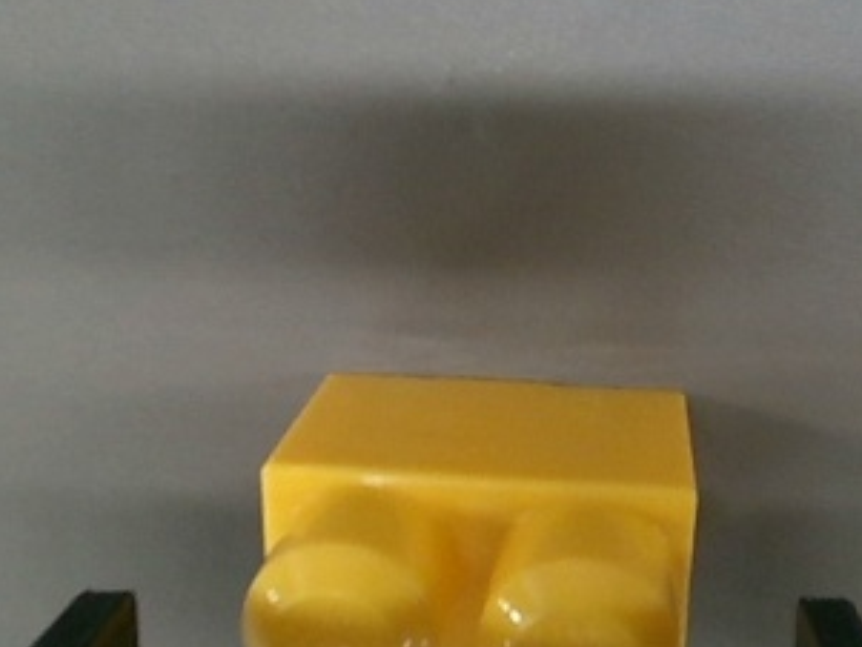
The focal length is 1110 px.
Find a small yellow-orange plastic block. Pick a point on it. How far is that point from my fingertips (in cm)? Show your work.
Where the fingertips would meet: at (471, 621), depth ≈ 16.4 cm
Small yellow-orange plastic block: at (496, 525), depth ≈ 15.5 cm
Ahead = object depth − fingertip depth = 15.5 − 16.4 = -0.9 cm
Right of the fingertips ≈ 0.4 cm
Down from the fingertips ≈ -1.7 cm
Straight-line distance = √(ahead² + right² + down²) = √((-0.9)² + 0.4² + (-1.7)²) = 2.0 cm
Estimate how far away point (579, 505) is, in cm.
15.4
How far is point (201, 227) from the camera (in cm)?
18.7
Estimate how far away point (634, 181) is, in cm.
18.1
